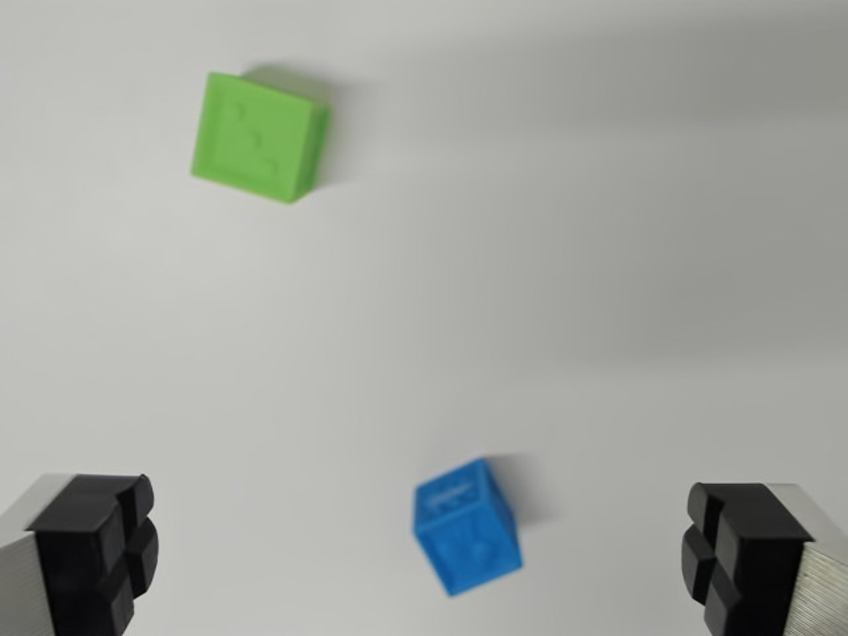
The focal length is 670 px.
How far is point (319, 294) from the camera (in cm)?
42.8
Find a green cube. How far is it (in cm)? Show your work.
Location: (260, 138)
Endpoints: (243, 190), (273, 89)
Size in pixels = sqrt((273 - 243)^2 + (190 - 89)^2) = 105 px
True size ≈ 5.4 cm
Distance from the camera = focal length * true size / size in pixels = 670 * 5.4 / 105 = 34.5 cm
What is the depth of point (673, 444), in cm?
45.3
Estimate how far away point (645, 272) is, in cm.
42.0
